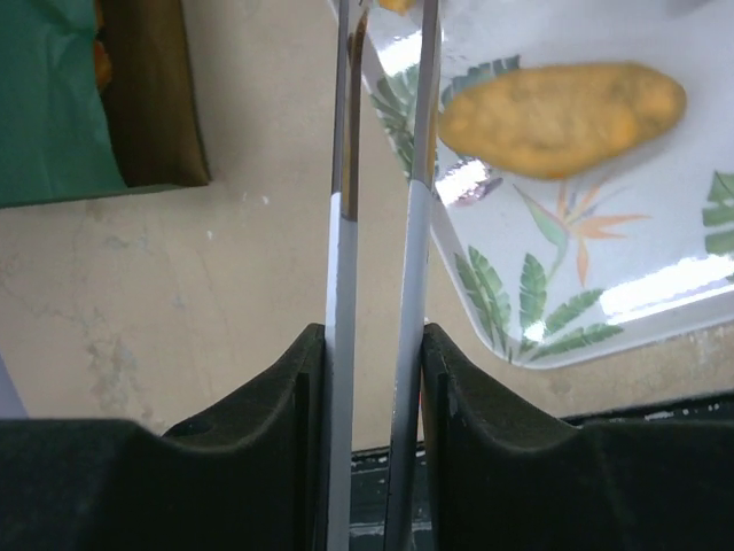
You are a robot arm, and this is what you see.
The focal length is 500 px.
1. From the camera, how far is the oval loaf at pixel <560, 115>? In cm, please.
26.5
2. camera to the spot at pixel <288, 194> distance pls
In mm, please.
406
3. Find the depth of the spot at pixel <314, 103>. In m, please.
0.378
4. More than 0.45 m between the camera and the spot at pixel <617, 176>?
no
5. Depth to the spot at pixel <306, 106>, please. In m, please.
0.381
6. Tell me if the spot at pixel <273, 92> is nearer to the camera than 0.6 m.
yes
